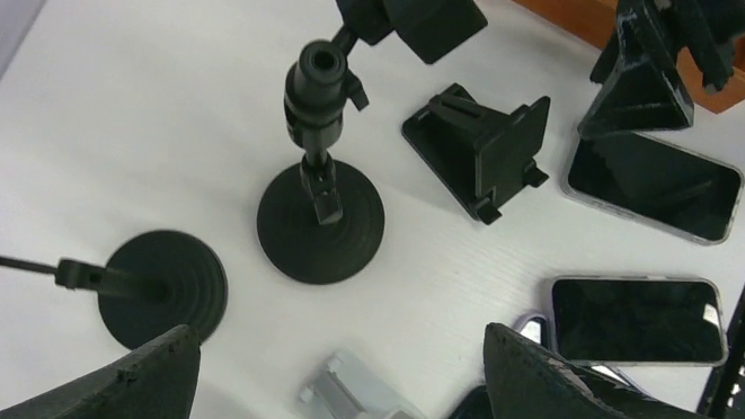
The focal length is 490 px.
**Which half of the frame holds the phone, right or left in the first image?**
right

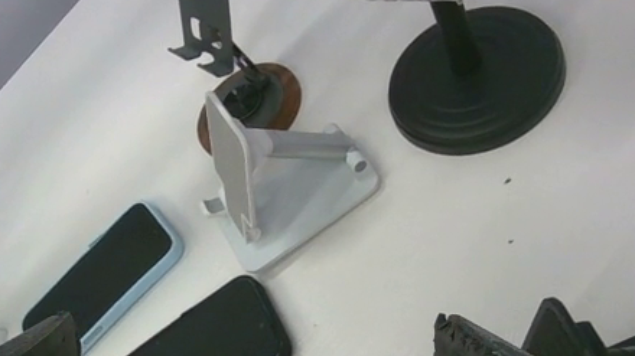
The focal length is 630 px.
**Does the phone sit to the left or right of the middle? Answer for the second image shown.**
left

